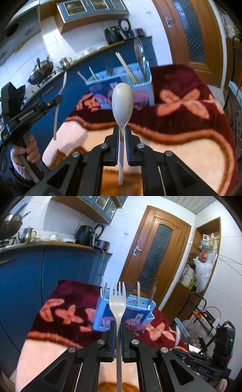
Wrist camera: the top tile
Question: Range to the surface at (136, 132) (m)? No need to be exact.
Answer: 0.20 metres

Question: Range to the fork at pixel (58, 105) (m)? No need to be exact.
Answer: 0.18 metres

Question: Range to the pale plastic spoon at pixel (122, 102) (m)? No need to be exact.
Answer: 0.10 metres

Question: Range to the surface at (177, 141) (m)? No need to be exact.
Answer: 0.14 metres

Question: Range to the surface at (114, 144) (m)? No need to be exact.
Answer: 0.08 metres

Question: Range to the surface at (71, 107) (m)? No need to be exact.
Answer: 0.70 metres

